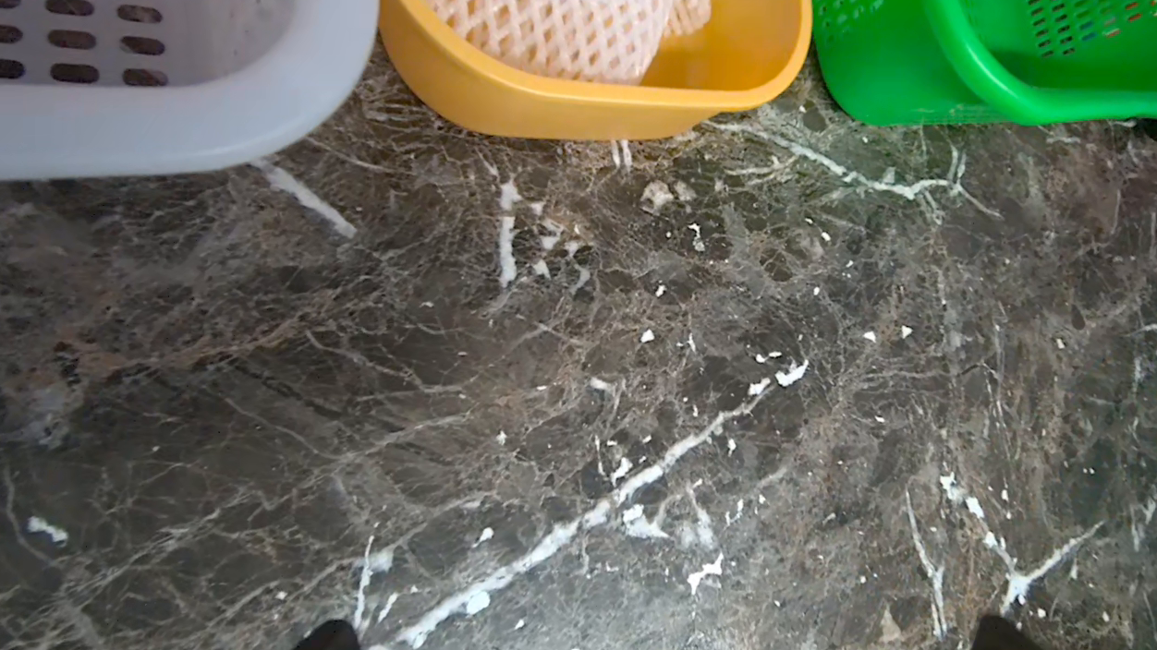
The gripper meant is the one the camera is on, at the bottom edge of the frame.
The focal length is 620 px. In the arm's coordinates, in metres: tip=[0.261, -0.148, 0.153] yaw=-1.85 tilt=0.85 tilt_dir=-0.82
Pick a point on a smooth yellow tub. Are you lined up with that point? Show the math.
Smooth yellow tub: pixel (582, 105)
Spot straight below the gripper: (454, 543)
Gap right in the image ~ 0.017 m
Gap up in the image ~ 0.127 m
Image right, in the arm's axes = (cos(yaw), sin(yaw)) = (cos(-1.85), sin(-1.85)) = (-0.276, -0.961)
Image up, in the arm's axes = (-sin(yaw), cos(yaw)) = (0.961, -0.276)
Move = gap right * image right + gap up * image up = 0.017 * (-0.276, -0.961) + 0.127 * (0.961, -0.276) = (0.117, -0.051) m
Target = tip + move = (0.261, -0.148) + (0.117, -0.051) = (0.378, -0.199) m
Length of the move = sqrt(0.117**2 + (-0.051)**2) = 0.128 m
Lined up (within 0.02 m)? 0.128 >= 0.02, so no
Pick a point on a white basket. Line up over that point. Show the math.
White basket: pixel (74, 145)
Spot straight below the gripper: (454, 543)
Gap right in the image ~ -0.087 m
Gap up in the image ~ 0.072 m
Image right, in the arm's axes = (cos(yaw), sin(yaw)) = (cos(-1.85), sin(-1.85)) = (-0.276, -0.961)
Image up, in the arm's axes = (-sin(yaw), cos(yaw)) = (0.961, -0.276)
Move = gap right * image right + gap up * image up = -0.087 * (-0.276, -0.961) + 0.072 * (0.961, -0.276) = (0.093, 0.064) m
Target = tip + move = (0.261, -0.148) + (0.093, 0.064) = (0.354, -0.084) m
Length of the move = sqrt(0.093**2 + 0.064**2) = 0.113 m
Lined up before the move (within 0.02 m)? 0.113 >= 0.02, so no
